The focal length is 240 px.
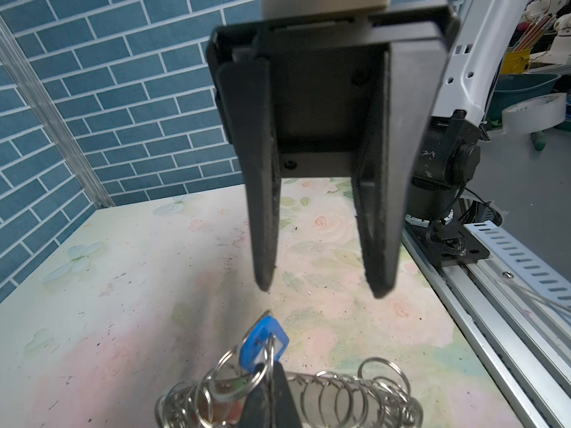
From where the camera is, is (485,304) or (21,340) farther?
(21,340)

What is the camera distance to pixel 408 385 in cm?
22.5

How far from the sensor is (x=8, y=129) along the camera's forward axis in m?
0.479

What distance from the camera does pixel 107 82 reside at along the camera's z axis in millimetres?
547

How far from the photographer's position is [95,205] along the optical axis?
66.5 cm

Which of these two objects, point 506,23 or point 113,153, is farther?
point 113,153

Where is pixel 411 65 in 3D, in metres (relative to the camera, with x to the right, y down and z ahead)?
(0.037, -0.041, 0.079)

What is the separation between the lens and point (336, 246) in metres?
0.391

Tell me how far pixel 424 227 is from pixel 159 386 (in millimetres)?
408

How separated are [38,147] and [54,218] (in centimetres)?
15.8

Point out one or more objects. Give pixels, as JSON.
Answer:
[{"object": "blue-tagged key", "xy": [259, 343]}]

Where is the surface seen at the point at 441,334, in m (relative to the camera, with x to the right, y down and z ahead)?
(0.167, 0.121, 0.264)

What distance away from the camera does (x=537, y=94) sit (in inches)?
24.72

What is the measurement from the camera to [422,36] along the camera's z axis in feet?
0.268

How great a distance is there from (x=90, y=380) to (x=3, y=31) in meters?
0.683

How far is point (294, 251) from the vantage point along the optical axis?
0.395 meters

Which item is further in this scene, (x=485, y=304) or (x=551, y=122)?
(x=551, y=122)

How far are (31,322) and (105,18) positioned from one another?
556 mm
